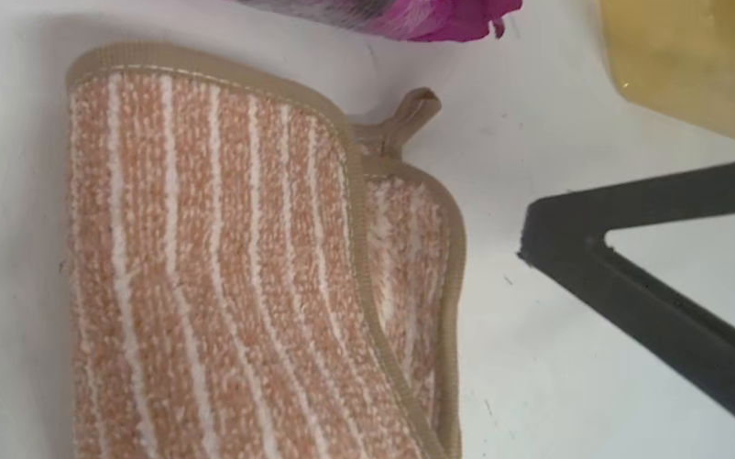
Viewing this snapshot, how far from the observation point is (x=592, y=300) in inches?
6.49

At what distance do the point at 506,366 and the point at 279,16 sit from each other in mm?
164

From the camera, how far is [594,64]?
39.1cm

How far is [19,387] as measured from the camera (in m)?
0.15

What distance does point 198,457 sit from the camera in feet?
0.53

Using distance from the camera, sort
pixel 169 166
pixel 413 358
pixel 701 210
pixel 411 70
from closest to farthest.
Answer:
pixel 701 210, pixel 169 166, pixel 413 358, pixel 411 70

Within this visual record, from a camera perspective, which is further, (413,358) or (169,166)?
(413,358)

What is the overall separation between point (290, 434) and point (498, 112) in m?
0.20

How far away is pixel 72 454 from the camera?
0.519 ft

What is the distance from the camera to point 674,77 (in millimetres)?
366

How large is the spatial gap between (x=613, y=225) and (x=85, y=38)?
0.15 meters

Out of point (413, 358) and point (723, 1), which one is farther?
point (723, 1)

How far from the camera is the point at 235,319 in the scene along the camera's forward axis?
7.22 inches

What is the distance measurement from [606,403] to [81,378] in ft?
0.82

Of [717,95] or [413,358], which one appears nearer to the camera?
[413,358]

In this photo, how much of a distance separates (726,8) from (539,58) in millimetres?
75

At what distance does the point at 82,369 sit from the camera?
15.5 cm

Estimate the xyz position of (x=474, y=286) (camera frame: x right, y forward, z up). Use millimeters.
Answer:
(40, 284, -21)

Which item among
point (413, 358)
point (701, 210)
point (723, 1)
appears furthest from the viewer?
point (723, 1)

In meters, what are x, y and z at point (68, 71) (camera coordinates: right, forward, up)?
(-0.088, 0.164, 0.044)

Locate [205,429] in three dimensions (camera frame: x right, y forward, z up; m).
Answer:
(-0.044, 0.164, -0.050)

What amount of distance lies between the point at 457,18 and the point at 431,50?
39 mm

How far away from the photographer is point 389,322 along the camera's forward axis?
9.37 inches
